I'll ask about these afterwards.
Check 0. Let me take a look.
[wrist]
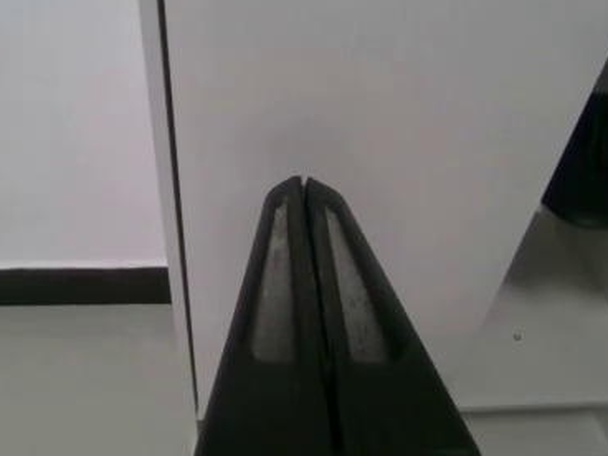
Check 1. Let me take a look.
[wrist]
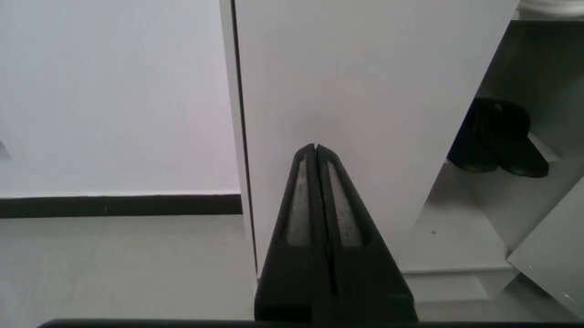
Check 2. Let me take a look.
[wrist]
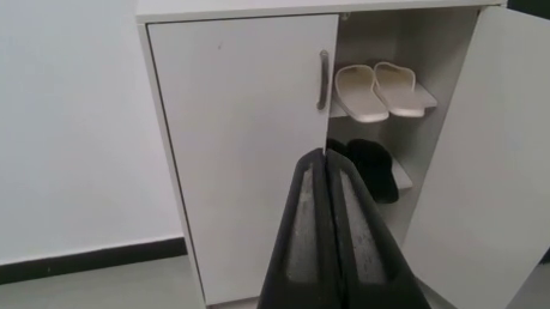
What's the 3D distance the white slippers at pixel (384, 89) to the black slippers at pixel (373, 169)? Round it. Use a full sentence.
The white slippers at pixel (384, 89) and the black slippers at pixel (373, 169) are 19 centimetres apart.
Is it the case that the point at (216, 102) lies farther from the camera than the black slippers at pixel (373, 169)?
no
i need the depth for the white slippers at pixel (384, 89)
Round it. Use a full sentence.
In camera coordinates, the white slippers at pixel (384, 89) have a depth of 65 centimetres.
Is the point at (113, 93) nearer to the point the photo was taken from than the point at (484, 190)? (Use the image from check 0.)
no
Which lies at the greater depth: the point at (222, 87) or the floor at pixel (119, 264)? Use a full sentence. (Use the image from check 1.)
Looking at the point at (222, 87) and the floor at pixel (119, 264), the one further back is the floor at pixel (119, 264).
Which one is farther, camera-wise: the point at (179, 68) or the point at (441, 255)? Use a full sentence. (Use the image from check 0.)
Between the point at (179, 68) and the point at (441, 255), the more distant from the lens is the point at (441, 255).
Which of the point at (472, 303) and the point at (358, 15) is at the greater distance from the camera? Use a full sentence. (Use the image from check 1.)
Of the point at (472, 303) and the point at (358, 15), the one with the larger depth is the point at (472, 303).
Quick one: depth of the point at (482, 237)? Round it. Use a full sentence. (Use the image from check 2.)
The image puts the point at (482, 237) at a depth of 64 centimetres.
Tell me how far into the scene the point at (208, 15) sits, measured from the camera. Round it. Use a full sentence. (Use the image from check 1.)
Seen from the camera, the point at (208, 15) lies at a depth of 44 centimetres.
